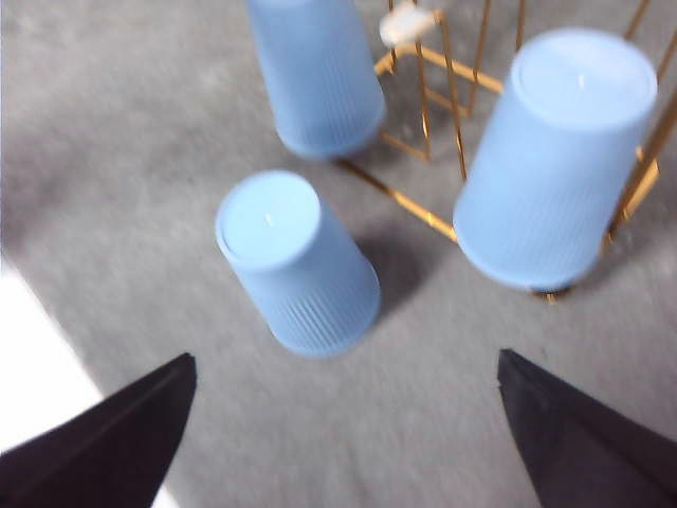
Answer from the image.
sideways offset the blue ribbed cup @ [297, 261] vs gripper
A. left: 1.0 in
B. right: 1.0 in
A
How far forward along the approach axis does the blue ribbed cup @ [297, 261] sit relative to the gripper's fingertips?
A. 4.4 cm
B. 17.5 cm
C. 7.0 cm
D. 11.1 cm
D
